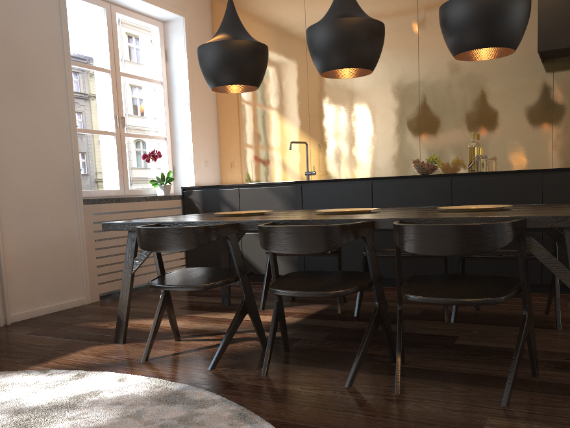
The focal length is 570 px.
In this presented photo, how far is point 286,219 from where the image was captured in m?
2.66

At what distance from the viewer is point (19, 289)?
394 cm

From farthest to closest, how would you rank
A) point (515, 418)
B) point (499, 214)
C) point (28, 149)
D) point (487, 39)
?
1. point (28, 149)
2. point (487, 39)
3. point (499, 214)
4. point (515, 418)

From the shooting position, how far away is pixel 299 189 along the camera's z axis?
4.92 m

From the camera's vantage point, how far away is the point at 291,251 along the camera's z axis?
7.71ft

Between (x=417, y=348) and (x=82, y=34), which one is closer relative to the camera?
(x=417, y=348)

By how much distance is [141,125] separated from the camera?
5002 centimetres

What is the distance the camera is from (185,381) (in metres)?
2.47

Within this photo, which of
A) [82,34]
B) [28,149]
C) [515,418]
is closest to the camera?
[515,418]

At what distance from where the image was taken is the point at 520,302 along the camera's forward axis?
3788mm

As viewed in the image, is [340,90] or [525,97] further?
[340,90]

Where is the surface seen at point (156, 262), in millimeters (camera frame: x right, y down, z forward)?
(-669, 255, 2996)

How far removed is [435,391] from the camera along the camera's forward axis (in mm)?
2207

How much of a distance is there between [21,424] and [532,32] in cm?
450

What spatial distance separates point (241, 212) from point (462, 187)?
1.76 m

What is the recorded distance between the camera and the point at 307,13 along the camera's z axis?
557 cm

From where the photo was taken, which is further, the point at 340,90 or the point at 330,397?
the point at 340,90

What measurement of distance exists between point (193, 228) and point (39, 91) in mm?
2251

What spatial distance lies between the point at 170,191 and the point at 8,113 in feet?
6.59

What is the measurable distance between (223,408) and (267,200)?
10.1 ft

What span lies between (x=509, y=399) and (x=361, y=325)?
4.49ft

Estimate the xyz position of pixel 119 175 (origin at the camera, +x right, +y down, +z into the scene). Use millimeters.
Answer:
(-1463, -335, 5153)

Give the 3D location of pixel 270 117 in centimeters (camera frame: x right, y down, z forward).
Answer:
(-14, -95, 582)
